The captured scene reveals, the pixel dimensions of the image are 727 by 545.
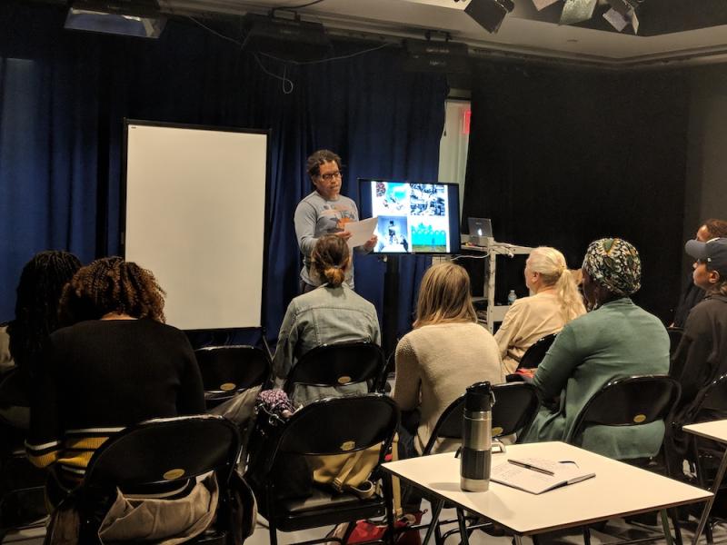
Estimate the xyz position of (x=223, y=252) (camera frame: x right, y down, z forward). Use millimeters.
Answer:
(-1009, -147, 5797)

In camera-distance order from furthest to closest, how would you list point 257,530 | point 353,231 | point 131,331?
point 353,231, point 257,530, point 131,331

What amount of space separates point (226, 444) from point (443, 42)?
15.2 feet

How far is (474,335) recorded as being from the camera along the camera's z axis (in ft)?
9.81

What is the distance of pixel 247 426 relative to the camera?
283 cm

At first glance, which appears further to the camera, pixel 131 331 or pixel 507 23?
pixel 507 23

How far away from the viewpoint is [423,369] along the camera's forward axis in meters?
2.91

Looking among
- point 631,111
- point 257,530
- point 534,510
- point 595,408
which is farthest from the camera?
point 631,111

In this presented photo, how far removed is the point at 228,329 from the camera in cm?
588

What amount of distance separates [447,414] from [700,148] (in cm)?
579

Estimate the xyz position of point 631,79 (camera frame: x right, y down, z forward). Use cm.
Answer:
(252, -182, 761)

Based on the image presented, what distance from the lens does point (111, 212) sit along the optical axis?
5746 millimetres

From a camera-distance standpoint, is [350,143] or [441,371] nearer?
[441,371]

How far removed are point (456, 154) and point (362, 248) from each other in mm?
2574

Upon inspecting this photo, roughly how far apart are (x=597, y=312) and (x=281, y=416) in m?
1.23

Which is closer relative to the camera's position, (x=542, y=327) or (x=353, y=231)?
(x=542, y=327)

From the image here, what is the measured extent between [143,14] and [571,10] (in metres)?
2.75

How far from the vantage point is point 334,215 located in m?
5.49

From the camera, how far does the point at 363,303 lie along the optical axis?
367 centimetres

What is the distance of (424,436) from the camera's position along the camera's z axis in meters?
2.95

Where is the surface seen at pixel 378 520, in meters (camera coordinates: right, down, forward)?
(0.06, 1.04, 3.36)

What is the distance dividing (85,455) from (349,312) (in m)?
1.57

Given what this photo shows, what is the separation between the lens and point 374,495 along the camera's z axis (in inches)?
107
